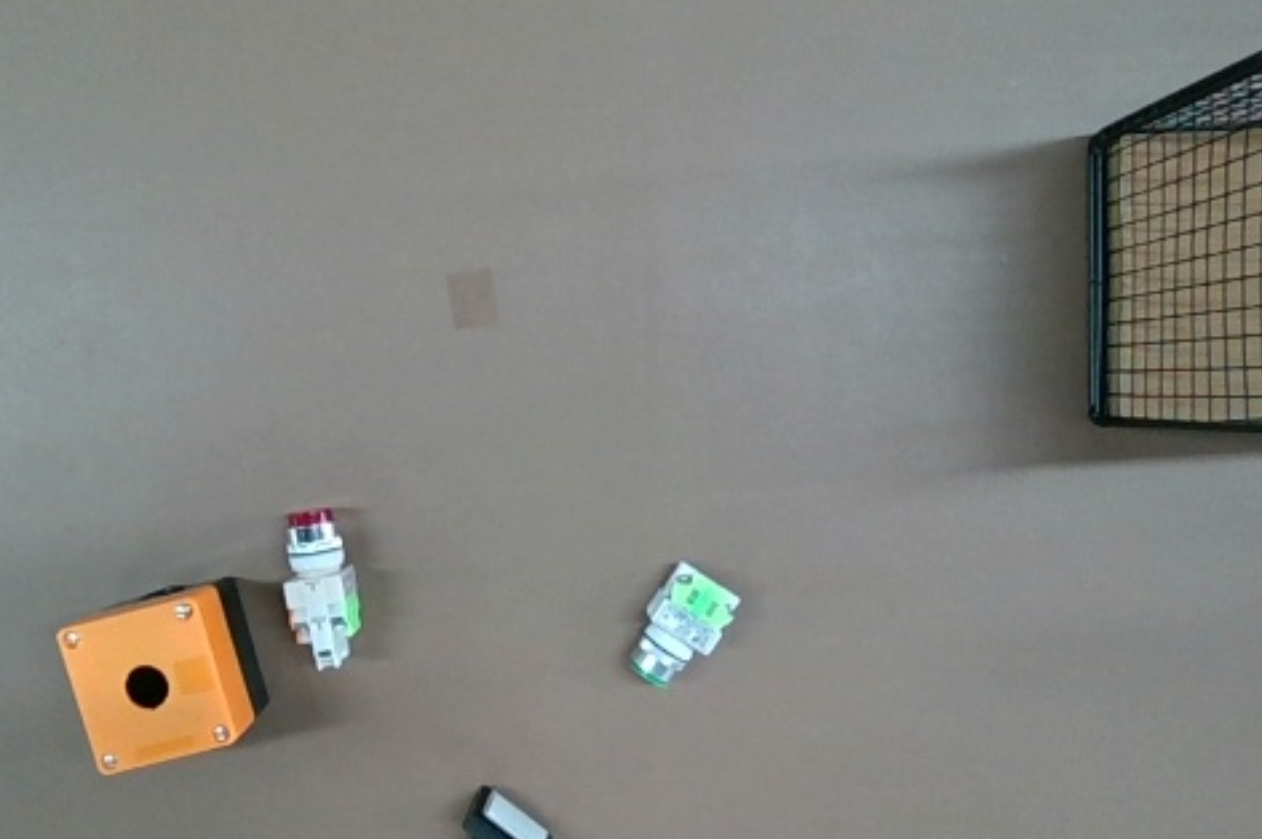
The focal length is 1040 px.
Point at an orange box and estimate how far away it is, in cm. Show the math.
Position in the image: (169, 669)
Endpoints: (161, 590), (210, 749)
Size in the image = √((210 − 161)² + (749 − 590)²) = 166 px
Real size ≈ 8.3 cm
Distance from the camera = focal length × real size / size in the image = 1040 × 8.3 / 166 = 52.0 cm
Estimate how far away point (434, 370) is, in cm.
56.1
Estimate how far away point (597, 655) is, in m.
0.580
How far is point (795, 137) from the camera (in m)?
0.552
